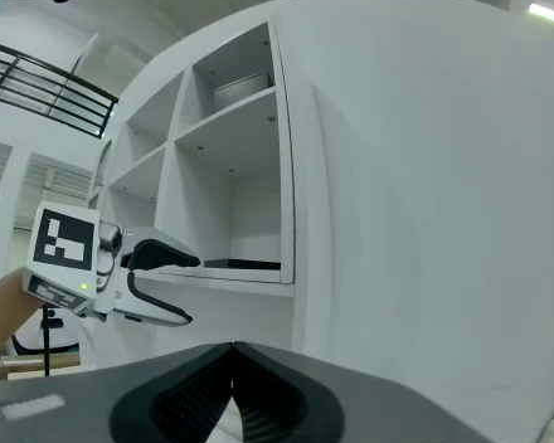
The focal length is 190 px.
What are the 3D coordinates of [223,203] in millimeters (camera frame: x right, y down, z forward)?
(-156, -57, 551)

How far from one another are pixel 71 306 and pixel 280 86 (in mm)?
421

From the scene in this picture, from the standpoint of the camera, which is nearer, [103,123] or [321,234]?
[321,234]

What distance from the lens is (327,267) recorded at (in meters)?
0.383

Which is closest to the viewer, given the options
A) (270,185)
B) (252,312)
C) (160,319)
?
(160,319)

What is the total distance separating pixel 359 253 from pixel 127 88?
10.441ft

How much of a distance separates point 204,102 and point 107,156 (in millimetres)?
574

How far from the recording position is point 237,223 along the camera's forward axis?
56.3 cm

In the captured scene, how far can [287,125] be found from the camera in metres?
0.279

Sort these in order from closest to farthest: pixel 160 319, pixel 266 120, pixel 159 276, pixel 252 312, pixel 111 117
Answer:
pixel 160 319 < pixel 159 276 < pixel 266 120 < pixel 252 312 < pixel 111 117

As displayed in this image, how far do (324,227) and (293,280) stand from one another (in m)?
0.175

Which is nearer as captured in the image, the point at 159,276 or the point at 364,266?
the point at 159,276

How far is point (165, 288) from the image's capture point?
625 mm

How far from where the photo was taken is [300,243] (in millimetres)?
229

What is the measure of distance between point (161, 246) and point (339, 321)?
40.9 centimetres

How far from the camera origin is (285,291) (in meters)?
0.220

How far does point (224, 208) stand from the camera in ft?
1.818

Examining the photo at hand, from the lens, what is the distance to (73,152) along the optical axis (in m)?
1.372

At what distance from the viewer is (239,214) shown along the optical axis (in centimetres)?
56.8

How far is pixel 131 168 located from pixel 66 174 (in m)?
2.317

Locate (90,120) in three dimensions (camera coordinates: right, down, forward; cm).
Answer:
(-230.9, -147.1, 165.9)

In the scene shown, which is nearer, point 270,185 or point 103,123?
point 270,185

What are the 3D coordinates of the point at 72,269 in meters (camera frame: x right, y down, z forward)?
(-0.166, 0.034, 0.098)
